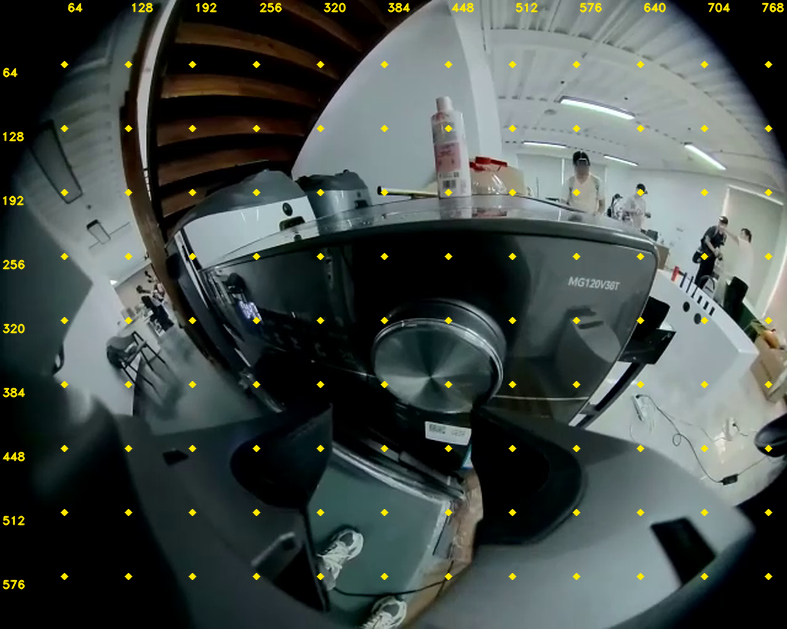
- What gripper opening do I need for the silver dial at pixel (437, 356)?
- approx. 58 mm
